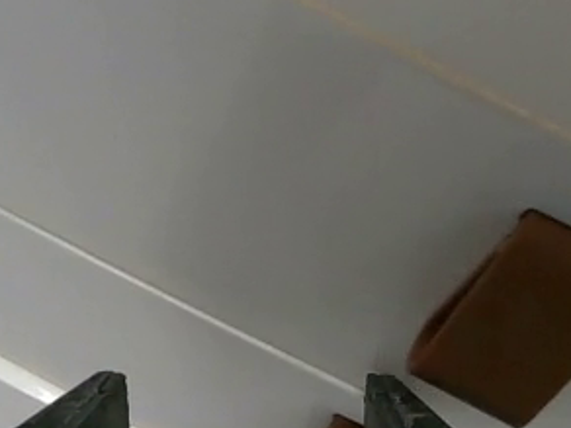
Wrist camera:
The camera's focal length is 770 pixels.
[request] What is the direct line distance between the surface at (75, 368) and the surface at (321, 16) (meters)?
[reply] 0.13 meters
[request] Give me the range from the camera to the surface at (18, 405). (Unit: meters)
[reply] 0.21 meters
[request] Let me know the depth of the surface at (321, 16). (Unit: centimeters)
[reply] 10 centimeters
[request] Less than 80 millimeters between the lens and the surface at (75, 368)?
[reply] no
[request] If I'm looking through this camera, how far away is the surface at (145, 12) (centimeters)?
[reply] 11 centimeters
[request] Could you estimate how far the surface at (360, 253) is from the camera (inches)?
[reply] 5 inches
